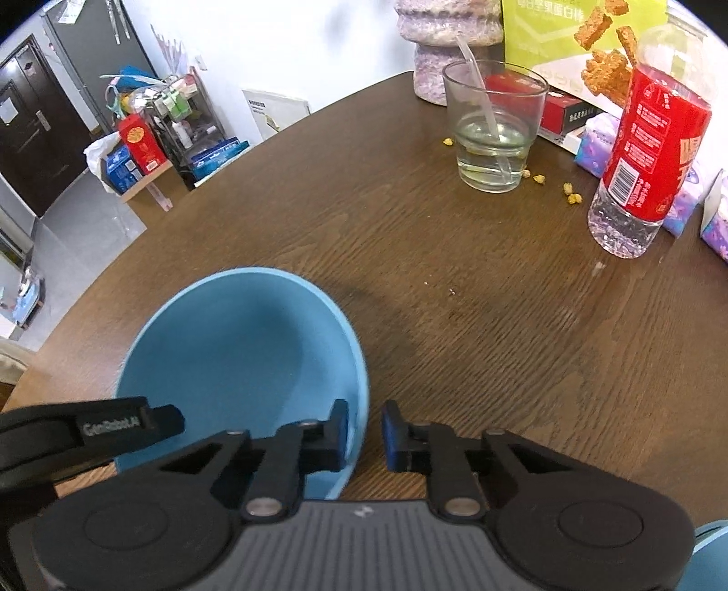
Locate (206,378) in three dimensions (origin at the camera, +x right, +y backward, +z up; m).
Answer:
(-0.097, -0.187, -0.031)

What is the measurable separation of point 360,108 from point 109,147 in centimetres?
179.8

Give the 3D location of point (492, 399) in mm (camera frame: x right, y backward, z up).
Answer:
(78, -196, -45)

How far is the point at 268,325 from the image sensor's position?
19.0 centimetres

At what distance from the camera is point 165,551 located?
38 millimetres

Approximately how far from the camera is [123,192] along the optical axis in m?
1.233

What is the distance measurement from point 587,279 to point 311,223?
0.787 ft

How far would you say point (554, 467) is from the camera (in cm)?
6.7

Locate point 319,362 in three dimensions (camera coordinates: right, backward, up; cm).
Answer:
(-2.7, -18.9, -2.0)

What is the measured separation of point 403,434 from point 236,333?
0.130m

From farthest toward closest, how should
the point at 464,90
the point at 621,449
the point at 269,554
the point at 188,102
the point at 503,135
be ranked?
the point at 188,102, the point at 503,135, the point at 464,90, the point at 621,449, the point at 269,554

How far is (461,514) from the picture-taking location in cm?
5.3

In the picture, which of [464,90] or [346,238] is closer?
[464,90]

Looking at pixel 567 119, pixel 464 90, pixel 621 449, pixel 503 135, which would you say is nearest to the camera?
pixel 621 449

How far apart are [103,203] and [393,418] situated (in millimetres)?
3218

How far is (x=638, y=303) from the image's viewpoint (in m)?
0.204

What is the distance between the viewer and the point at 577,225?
0.247 metres

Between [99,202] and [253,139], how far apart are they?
2.081 metres

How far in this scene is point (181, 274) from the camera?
0.296 m

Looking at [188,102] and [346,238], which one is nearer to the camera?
[346,238]

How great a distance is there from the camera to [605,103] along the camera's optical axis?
0.226 m

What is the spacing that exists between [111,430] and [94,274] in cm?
226.4
